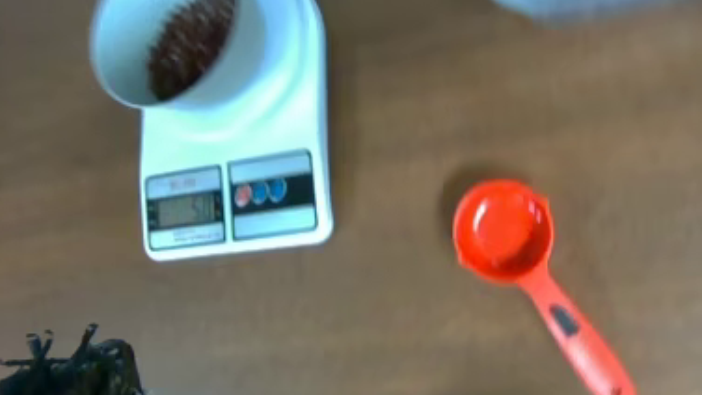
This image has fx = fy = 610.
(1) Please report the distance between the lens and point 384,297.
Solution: Approximately 40.5 centimetres
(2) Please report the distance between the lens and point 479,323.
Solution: Approximately 37.3 centimetres
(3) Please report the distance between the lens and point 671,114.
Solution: Approximately 33.7 centimetres
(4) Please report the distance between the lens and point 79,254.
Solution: Approximately 53.2 centimetres
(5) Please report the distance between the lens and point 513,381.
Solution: Approximately 36.0 centimetres
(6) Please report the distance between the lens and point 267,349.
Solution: Approximately 43.9 centimetres
